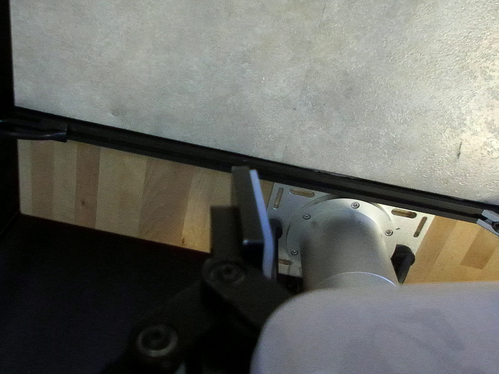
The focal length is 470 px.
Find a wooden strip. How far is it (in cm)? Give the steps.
Pixel: (121, 166)
Endpoints: (98, 188), (142, 196)
Span in the image = sqrt((142 - 98)^2 + (196 - 188)^2) = 45 px
Physical span: about 5.6 cm
Depth = focal length * physical span / span in the image = 470 * 5.6 / 45 = 58.5 cm
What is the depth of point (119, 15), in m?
0.463
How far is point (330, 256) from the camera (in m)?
0.469
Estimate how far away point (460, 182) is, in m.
0.505
